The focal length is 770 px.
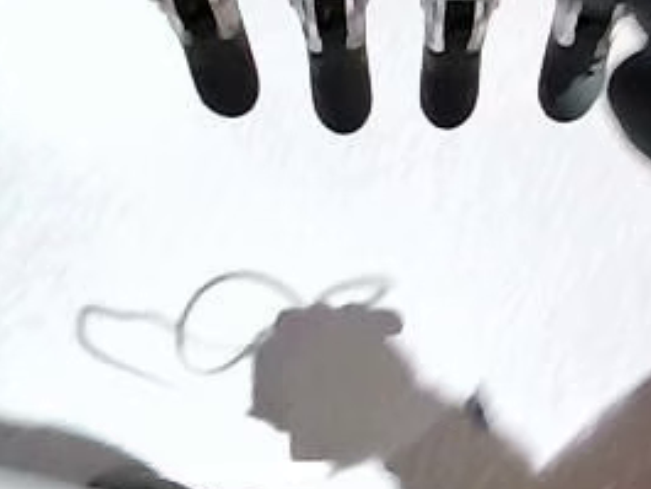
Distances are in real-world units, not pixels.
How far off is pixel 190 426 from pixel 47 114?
9.59 inches

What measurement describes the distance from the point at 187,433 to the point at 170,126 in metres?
0.22

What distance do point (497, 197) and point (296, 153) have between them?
15.3cm

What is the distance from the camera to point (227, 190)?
22.32 inches

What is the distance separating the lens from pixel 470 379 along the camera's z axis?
0.55 meters

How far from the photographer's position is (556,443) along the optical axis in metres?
0.54

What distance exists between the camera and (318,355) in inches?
21.50

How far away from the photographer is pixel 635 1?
63 mm

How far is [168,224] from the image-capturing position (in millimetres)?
559

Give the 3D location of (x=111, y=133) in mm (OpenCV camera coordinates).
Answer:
(-152, -77, 570)

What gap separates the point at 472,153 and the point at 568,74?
0.42 metres

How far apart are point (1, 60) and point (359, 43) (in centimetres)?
46.4

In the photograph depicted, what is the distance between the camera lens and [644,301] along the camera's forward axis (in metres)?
0.56

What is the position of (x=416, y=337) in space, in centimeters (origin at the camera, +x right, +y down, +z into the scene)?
(6.6, 6.9, 55.3)

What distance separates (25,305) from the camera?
53.8 centimetres

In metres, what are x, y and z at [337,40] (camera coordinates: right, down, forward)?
(0.003, -0.045, 0.180)

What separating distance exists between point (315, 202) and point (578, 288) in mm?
205

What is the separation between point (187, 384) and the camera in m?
0.54
